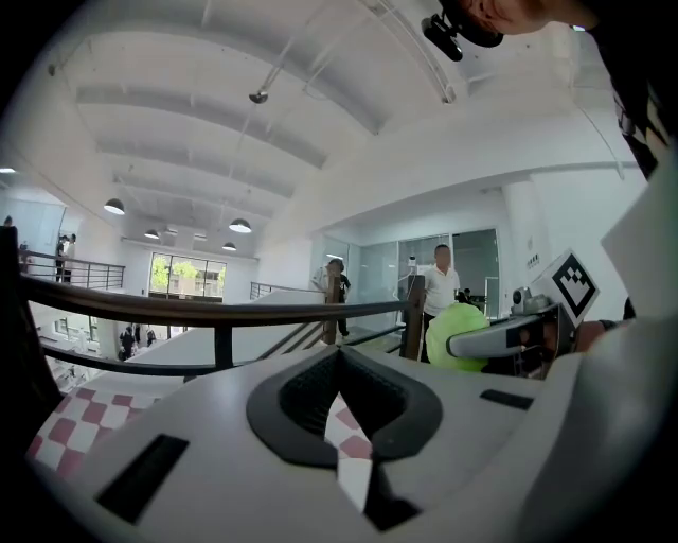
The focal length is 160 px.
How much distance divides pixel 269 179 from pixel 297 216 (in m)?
1.388

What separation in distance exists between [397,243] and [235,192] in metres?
4.947

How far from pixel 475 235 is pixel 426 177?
2320mm

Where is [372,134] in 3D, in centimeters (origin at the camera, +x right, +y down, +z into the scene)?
(56.2, -224.4, 215.0)

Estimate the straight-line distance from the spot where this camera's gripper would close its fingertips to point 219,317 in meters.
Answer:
0.540

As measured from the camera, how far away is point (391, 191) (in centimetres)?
190.8

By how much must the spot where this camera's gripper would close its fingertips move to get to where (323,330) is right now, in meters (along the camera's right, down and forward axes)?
(-0.258, 0.977, 2.491)

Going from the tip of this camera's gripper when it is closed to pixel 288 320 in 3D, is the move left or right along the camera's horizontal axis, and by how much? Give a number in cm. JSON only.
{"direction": "left", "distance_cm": 21.3}

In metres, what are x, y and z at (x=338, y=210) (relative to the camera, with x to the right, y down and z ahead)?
(0.001, -1.039, 2.705)

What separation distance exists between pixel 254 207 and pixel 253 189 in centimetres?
112.3

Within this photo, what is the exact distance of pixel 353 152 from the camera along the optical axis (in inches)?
102.03

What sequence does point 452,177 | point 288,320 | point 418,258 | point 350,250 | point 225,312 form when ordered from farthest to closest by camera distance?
point 350,250, point 418,258, point 452,177, point 288,320, point 225,312

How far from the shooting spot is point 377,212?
7.343 feet

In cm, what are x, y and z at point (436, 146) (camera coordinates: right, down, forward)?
(117.0, -146.0, 144.2)

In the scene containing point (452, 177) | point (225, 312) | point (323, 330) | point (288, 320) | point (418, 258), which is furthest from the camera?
point (418, 258)

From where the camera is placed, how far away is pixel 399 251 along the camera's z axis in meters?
4.030

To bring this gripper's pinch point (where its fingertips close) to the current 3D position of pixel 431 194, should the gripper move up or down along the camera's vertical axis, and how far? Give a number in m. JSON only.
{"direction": "up", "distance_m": 0.926}

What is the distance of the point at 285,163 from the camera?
3.281 m

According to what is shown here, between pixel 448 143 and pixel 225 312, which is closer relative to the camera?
pixel 225 312

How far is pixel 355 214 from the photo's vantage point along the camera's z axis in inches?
94.16

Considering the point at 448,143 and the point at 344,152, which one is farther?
the point at 344,152

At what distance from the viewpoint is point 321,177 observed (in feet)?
10.818

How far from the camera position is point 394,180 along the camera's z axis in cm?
187.8

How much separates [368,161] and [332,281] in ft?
6.892

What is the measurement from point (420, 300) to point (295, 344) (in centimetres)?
179.8

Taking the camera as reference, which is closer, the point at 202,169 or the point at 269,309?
the point at 269,309

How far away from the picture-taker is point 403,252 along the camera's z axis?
3.971 metres
